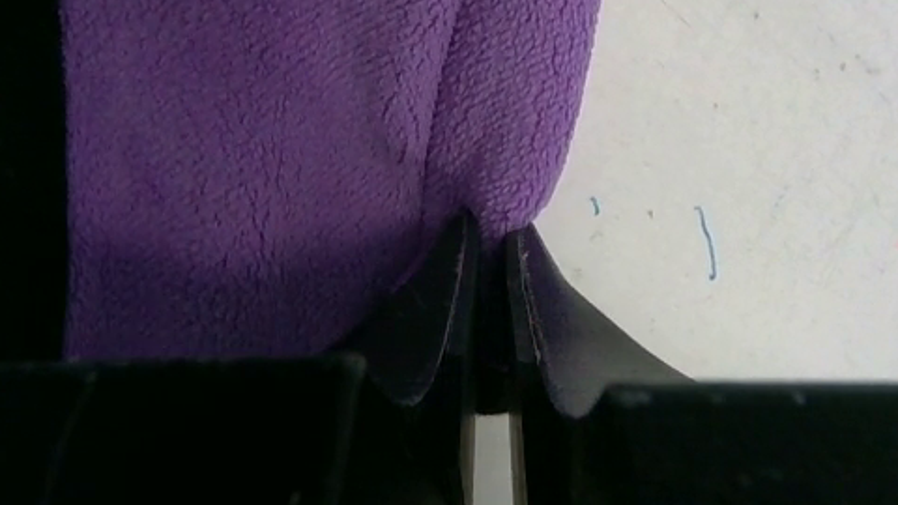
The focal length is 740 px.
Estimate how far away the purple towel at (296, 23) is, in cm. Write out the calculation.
Physical size: about 9.2 cm
Endpoints: (64, 23), (593, 23)
Apparent size = 593 - 64 = 529 px
Depth = focal length * physical size / apparent size = 740 * 9.2 / 529 = 12.9 cm
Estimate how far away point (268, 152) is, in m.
0.127
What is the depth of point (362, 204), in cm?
13.6
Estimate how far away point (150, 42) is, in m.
0.116
